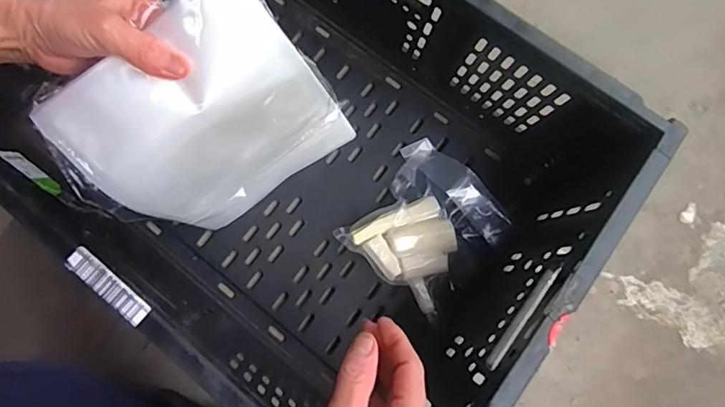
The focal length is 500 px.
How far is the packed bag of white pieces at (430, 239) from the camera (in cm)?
59.7
